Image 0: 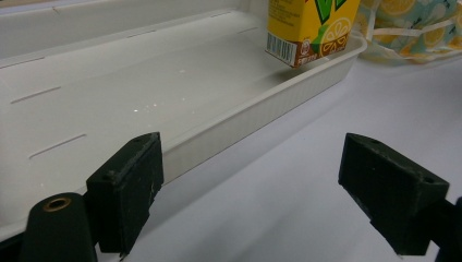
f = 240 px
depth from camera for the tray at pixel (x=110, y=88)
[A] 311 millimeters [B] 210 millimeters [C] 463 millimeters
[B]
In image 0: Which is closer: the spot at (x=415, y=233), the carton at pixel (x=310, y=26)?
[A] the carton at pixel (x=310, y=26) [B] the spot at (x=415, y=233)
[B]
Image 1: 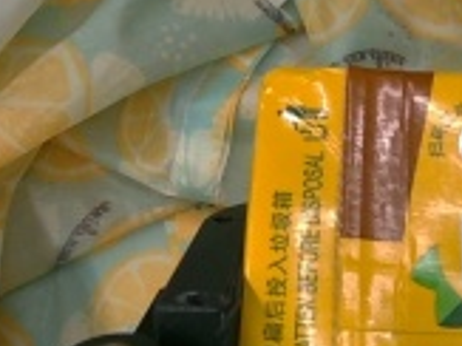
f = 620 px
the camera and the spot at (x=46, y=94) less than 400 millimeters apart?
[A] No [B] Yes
[B]
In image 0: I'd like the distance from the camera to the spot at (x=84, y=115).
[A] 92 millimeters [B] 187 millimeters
[B]
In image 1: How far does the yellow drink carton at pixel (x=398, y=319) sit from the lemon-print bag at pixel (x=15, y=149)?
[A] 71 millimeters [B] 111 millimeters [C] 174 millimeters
[B]
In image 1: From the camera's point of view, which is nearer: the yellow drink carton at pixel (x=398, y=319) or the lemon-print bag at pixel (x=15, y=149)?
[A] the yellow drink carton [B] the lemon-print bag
[A]
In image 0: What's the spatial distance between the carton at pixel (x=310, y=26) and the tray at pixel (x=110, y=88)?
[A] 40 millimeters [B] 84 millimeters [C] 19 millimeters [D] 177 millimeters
[D]
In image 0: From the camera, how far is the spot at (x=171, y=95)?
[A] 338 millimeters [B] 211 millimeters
[B]
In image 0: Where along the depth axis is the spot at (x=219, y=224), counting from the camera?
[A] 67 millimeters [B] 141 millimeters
[B]
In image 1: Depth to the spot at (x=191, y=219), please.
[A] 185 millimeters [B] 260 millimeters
[A]
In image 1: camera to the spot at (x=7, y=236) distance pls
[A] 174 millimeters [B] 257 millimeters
[A]
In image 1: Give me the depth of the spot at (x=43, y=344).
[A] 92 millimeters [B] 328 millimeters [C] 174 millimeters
[C]
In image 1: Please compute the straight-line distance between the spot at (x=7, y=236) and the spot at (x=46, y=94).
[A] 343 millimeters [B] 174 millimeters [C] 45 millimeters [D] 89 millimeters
[C]
